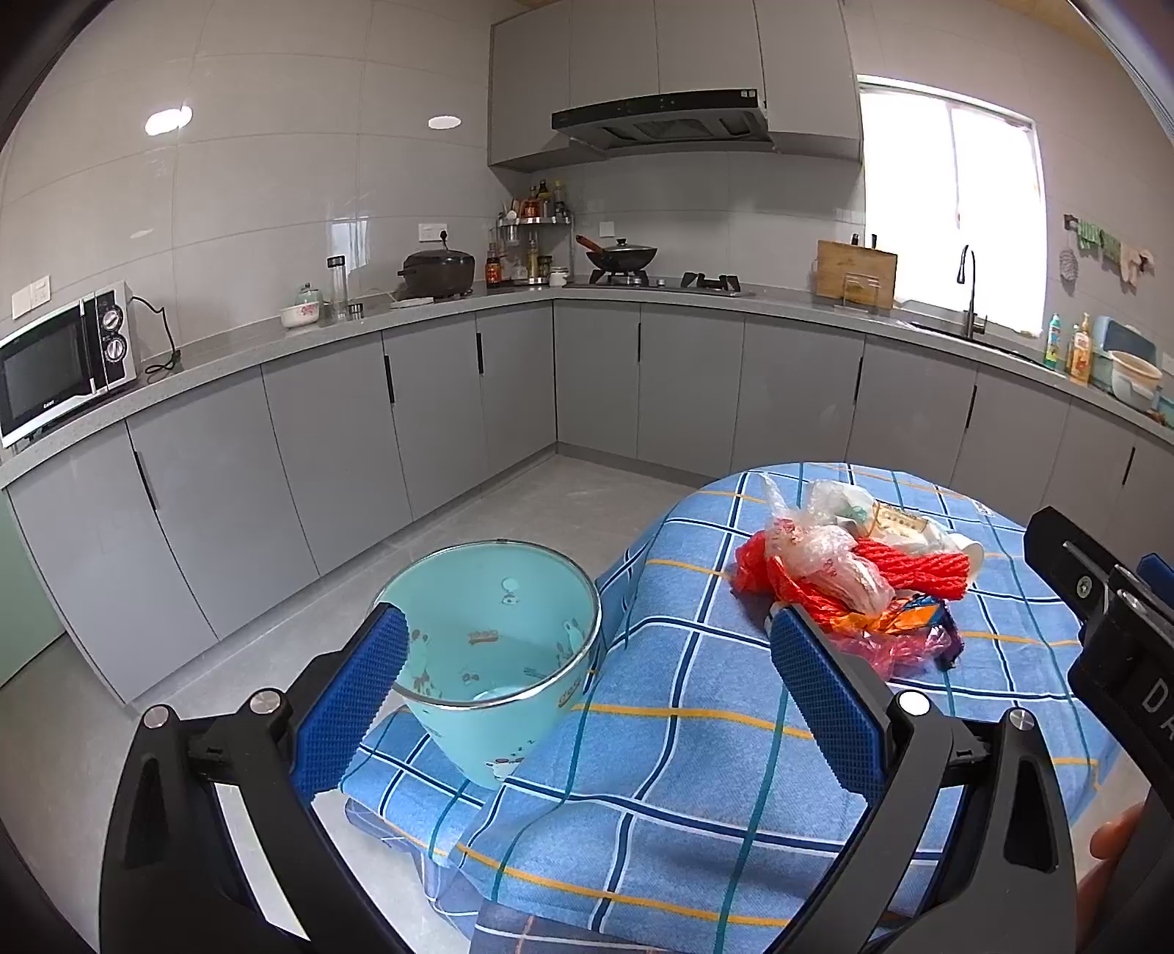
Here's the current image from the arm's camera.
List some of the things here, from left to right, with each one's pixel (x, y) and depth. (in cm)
black rice cooker: [445, 272], 153.7 cm
light blue trash can: [504, 634], 53.0 cm
black wok: [621, 257], 175.5 cm
black range hood: [713, 119], 133.5 cm
clear plastic bag: [818, 553], 29.9 cm
wooden cutting board: [836, 260], 151.0 cm

